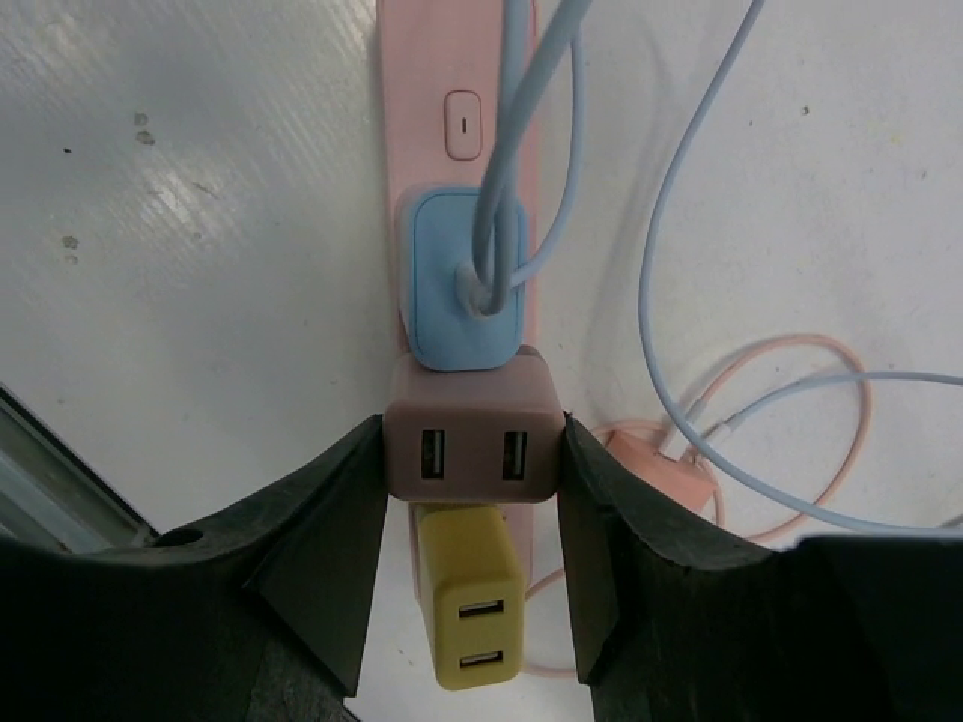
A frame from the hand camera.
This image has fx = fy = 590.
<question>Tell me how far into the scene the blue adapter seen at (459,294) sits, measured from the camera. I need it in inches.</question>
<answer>Roughly 5.3 inches from the viewpoint.</answer>
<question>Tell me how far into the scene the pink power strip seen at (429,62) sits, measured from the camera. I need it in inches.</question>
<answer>Roughly 6.2 inches from the viewpoint.</answer>
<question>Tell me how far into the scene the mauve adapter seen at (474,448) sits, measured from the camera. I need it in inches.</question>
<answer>Roughly 5.1 inches from the viewpoint.</answer>
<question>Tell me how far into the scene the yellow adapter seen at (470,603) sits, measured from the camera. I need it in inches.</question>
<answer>Roughly 6.3 inches from the viewpoint.</answer>
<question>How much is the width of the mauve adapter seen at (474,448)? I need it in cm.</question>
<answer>Around 3.9 centimetres across.</answer>
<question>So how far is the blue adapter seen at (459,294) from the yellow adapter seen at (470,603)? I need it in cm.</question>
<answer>Looks like 8.6 centimetres.</answer>
